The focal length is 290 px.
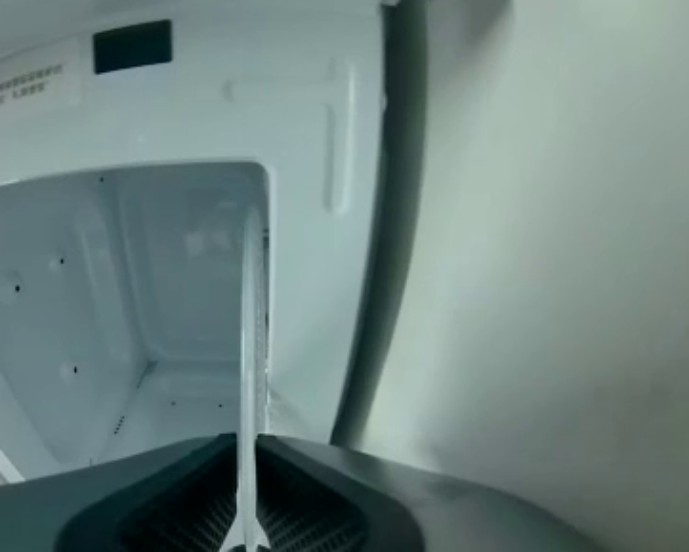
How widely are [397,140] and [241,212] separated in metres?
0.245

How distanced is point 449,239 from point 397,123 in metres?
0.047

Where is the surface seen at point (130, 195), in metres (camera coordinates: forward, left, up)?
(0.255, 0.228, 0.097)

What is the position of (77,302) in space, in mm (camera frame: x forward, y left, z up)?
(205, 265, -23)

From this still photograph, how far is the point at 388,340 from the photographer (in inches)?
4.52

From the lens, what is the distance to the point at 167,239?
0.969 ft

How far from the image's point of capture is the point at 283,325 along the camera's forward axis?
3.42 inches

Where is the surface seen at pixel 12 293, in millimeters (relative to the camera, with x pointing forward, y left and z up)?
(114, 229, -7)

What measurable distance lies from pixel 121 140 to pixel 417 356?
11.0 centimetres

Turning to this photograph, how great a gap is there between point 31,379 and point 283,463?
214 millimetres

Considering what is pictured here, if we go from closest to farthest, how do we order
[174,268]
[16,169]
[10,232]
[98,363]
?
1. [16,169]
2. [10,232]
3. [98,363]
4. [174,268]

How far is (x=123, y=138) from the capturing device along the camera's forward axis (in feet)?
0.181

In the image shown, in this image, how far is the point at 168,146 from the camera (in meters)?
0.060

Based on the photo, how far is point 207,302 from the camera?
0.343 metres

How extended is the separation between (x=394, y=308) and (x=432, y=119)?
2.54 inches

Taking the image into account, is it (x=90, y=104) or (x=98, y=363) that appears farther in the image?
(x=98, y=363)

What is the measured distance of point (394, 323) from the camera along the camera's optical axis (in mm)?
111

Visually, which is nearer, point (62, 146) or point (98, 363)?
point (62, 146)

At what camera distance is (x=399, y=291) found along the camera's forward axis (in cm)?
10.9

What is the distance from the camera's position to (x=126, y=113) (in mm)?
54

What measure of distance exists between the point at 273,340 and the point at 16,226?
221mm

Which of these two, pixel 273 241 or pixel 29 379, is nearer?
pixel 273 241

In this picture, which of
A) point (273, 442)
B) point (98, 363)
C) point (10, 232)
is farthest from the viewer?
point (98, 363)
